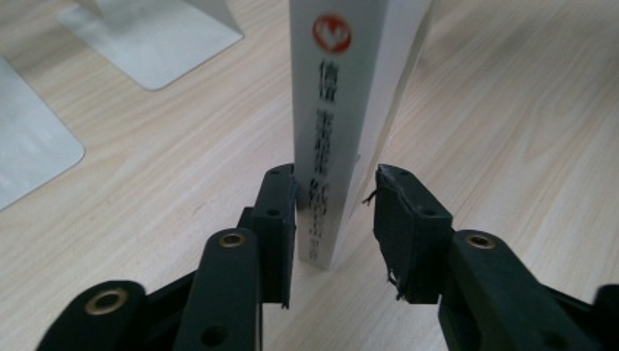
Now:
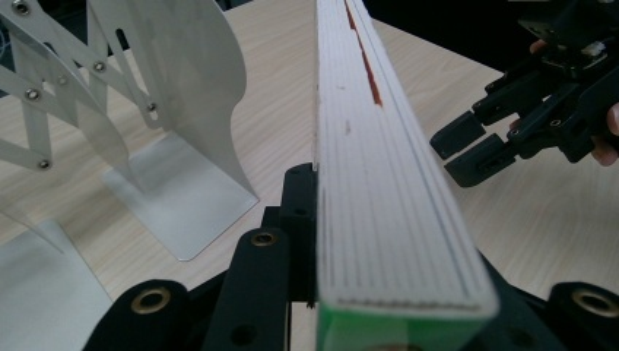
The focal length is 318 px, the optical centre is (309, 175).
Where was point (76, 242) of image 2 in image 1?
[24, 73]
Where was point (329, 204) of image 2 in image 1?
moved
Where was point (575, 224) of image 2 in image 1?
out of view
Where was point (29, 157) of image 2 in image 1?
out of view
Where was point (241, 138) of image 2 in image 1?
out of view
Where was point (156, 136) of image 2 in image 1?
out of view
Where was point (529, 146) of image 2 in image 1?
moved
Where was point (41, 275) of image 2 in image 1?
out of view
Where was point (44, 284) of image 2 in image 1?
out of view
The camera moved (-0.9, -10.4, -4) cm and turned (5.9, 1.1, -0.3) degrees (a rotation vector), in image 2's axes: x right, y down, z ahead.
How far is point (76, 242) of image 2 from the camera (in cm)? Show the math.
Same point in image 1: (24, 73)
Lens distortion: small
Without the rotation = (24, 73) rotated by (-5.9, -1.1, 0.3) degrees = (21, 105)
Shift in y = 105 - 242 = -137 px
Pixels from centre = 105 - 175 = -70 px
Depth = (focal length × move down - pixels from centre × move ahead) / shift = (318 × (-10.4) - (-70) × (-4)) / (-137) = (-3307.2 - 280) / (-137) = -3587.2 / (-137) = 26.2 cm
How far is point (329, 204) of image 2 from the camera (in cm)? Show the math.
Same point in image 1: it moved, so can't triangulate
Estimated depth ≈ 6.5 cm
